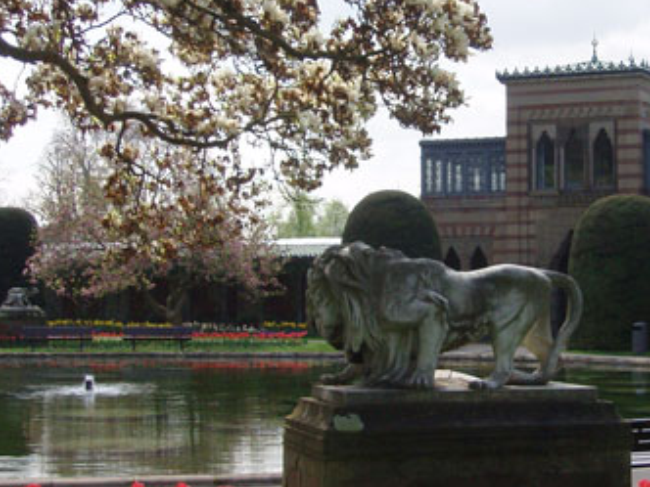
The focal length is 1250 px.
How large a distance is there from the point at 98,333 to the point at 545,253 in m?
15.3

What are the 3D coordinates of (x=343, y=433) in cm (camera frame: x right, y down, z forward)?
(10, 103, 683)

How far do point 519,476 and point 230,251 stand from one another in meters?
36.3

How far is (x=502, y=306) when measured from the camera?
24.8 feet

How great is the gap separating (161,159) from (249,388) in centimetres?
1496

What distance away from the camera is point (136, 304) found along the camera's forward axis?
1959 inches

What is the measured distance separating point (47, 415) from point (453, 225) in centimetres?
2619

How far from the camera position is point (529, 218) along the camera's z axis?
4373 centimetres

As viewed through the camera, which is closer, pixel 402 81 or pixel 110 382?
pixel 402 81

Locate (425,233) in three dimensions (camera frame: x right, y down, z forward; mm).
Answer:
(2959, -286, 36527)

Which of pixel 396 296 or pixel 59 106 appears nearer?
pixel 396 296

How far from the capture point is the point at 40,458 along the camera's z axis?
49.8 feet

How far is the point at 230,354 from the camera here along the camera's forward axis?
35.6 meters

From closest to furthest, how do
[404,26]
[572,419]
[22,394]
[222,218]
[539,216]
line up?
[572,419], [404,26], [222,218], [22,394], [539,216]

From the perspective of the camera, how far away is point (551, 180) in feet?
143

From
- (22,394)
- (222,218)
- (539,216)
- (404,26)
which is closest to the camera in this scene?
(404,26)

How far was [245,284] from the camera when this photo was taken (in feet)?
151

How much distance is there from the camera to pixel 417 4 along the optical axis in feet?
30.0

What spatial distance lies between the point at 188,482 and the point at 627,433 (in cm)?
533

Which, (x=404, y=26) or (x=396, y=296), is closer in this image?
(x=396, y=296)

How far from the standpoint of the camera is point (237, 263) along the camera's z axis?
1725 inches

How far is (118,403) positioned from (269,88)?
42.3ft

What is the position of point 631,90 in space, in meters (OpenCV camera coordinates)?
(10.57, -5.29, 42.26)
